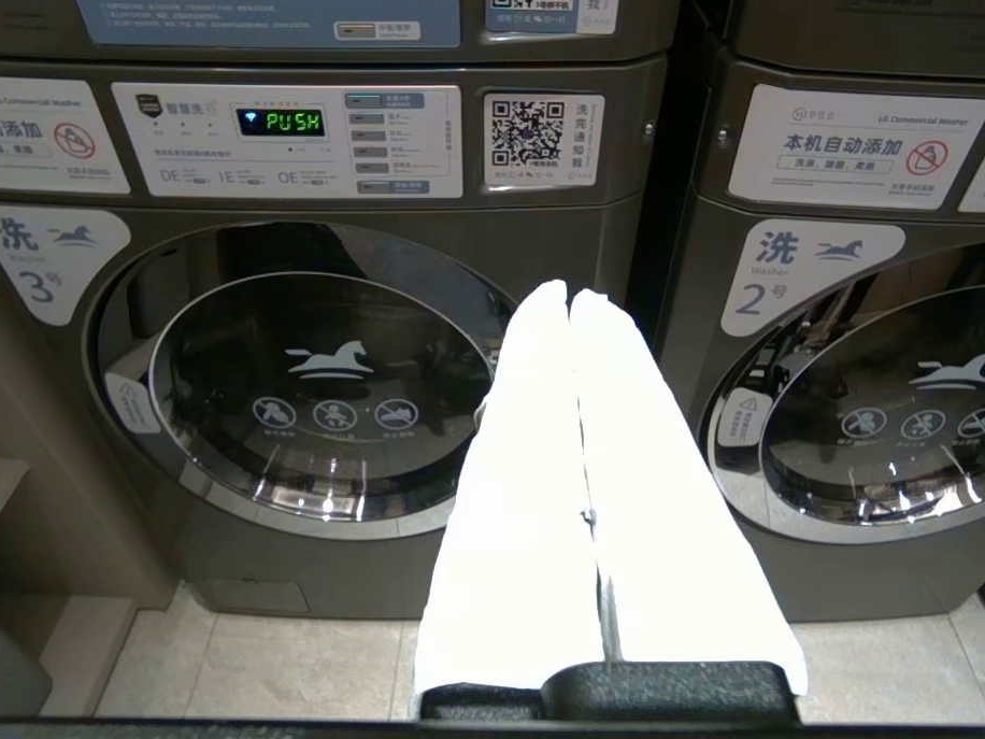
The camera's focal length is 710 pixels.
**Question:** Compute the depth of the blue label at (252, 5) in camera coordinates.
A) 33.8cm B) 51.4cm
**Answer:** B) 51.4cm

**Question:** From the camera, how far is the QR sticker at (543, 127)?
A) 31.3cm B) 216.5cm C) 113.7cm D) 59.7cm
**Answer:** D) 59.7cm

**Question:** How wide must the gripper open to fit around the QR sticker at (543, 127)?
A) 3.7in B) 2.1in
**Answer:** A) 3.7in

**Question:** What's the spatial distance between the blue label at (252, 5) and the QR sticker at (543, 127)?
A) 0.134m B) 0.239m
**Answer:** B) 0.239m

